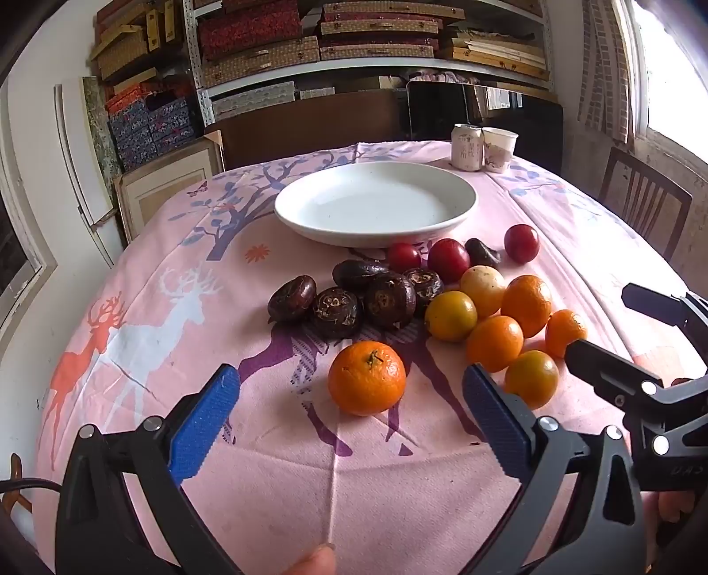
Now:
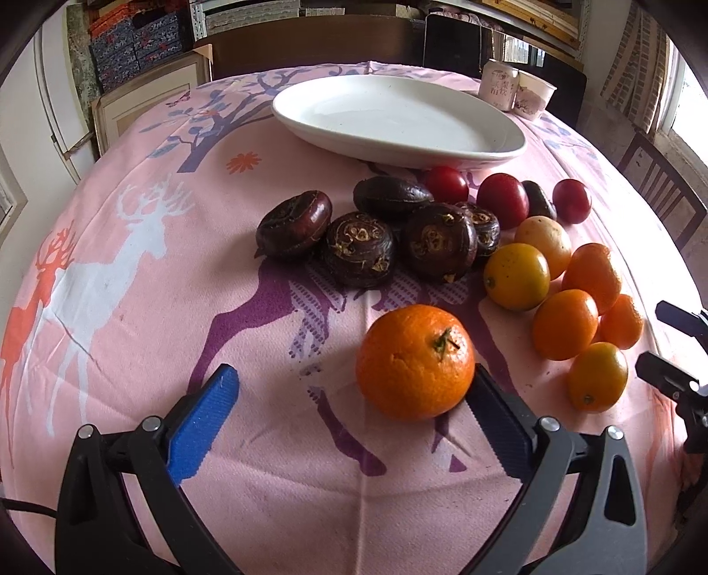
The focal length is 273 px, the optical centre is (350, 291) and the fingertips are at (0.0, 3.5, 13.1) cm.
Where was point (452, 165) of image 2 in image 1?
[407, 241]
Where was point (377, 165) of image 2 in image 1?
[354, 249]
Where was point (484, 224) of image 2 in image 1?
[426, 282]
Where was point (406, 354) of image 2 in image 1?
[350, 367]
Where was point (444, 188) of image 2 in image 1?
[399, 260]
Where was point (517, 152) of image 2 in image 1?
[465, 215]
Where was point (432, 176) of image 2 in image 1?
[392, 252]
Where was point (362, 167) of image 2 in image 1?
[344, 251]
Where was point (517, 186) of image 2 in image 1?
[457, 247]
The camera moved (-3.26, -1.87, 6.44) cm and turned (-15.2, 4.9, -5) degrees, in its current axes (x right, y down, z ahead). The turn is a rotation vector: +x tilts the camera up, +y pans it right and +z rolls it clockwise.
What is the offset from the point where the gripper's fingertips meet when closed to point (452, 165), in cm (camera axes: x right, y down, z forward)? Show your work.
Match in image 1: (407, 241)
Lens distortion: too large to triangulate
Depth by eye ≈ 16.4 cm
Right of the camera ≈ 7.0 cm
Down from the camera ≈ -8.6 cm
From the fingertips = (right, down, depth) - fingertips = (7.0, -8.6, 16.4) - (0.0, 3.5, 13.1) = (7.0, -12.1, 3.3) cm
If I closed now, would that point be between the fingertips? no
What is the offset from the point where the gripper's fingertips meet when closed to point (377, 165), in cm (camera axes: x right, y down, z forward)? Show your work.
Match in image 1: (354, 249)
Lens distortion: small
Corrected for the turn = (354, 249) rotated by (15.2, -4.9, 5) degrees = (337, 169)
Shift in x = 337 - 377 = -40 px
Pixels from centre = 337 - 350 = -13 px
Depth = (focal length * move right - pixels from centre * move ahead) / shift = (273 * (-3.26) - (-13) * 6.44) / (-40) = (-889.98 - (-83.72)) / (-40) = -806.26 / (-40) = 20.2 cm
Right of the camera ≈ 2.1 cm
Down from the camera ≈ -10.0 cm
From the fingertips = (right, down, depth) - fingertips = (2.1, -10.0, 20.2) - (0.0, 3.5, 13.1) = (2.1, -13.5, 7.1) cm
If I closed now, would that point be between the fingertips? no
